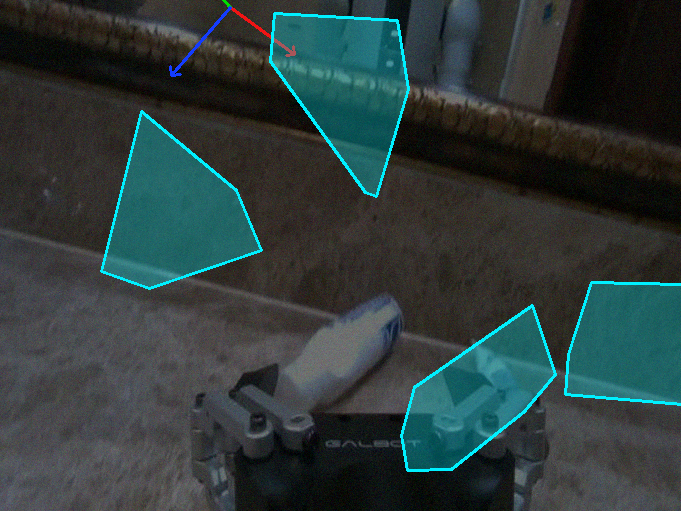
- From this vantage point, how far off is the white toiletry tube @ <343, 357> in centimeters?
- around 25.1cm
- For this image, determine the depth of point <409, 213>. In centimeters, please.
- around 32.8cm
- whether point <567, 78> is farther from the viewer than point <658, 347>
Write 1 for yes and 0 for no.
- 1
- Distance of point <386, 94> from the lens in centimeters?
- around 29.5cm
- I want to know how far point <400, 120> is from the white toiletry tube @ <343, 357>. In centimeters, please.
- around 15.9cm
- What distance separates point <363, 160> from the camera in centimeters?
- around 32.1cm
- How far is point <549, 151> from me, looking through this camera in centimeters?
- around 30.0cm
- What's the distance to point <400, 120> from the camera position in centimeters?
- around 30.1cm
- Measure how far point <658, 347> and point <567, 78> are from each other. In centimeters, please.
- around 129.9cm
